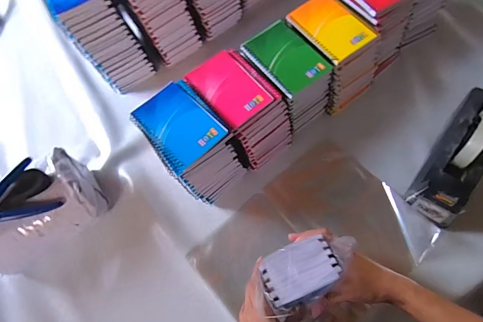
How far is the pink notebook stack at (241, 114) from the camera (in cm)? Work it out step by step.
Edges: (211, 57), (279, 153)
True size ≈ 20.1 cm
Size in pixels = sqrt((279 - 211)^2 + (153 - 57)^2) = 118 px
Focal length ≈ 310 px
Distance from the camera = focal length * true size / size in pixels = 310 * 20.1 / 118 = 52.8 cm
